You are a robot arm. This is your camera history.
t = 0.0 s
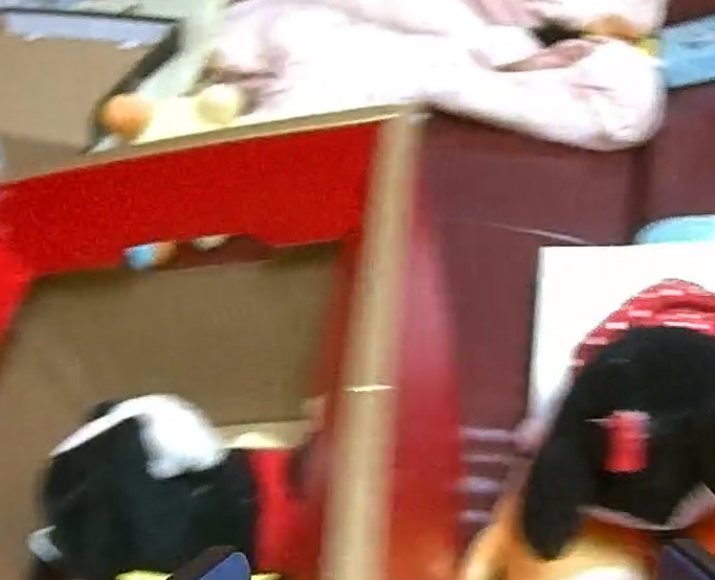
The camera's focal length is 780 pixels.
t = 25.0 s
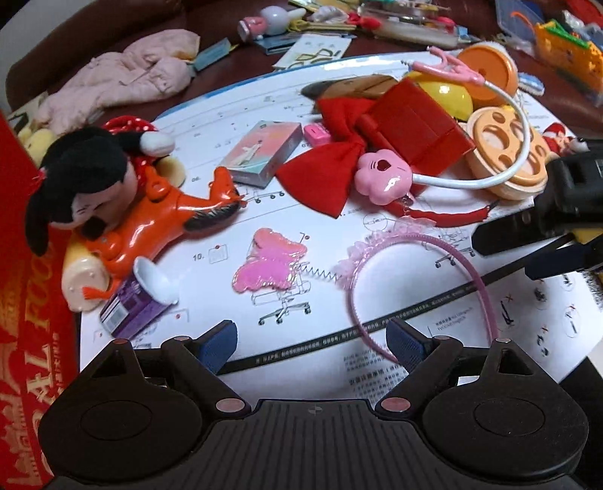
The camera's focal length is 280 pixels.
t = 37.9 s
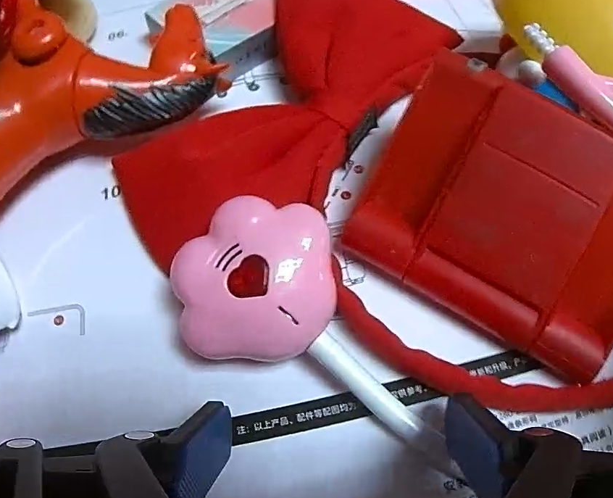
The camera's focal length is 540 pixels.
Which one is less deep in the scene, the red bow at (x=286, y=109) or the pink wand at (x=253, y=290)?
pink wand

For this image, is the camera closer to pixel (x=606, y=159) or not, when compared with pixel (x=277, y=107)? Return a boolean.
true

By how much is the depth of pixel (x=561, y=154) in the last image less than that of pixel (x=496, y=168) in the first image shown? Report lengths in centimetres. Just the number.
63.8

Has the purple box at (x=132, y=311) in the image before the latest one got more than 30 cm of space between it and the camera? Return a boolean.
false

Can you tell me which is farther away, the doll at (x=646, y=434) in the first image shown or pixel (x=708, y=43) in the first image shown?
pixel (x=708, y=43) in the first image shown

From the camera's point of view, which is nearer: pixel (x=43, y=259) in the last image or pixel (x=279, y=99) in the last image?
pixel (x=43, y=259) in the last image

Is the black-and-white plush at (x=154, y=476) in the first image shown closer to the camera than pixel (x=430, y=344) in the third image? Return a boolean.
false

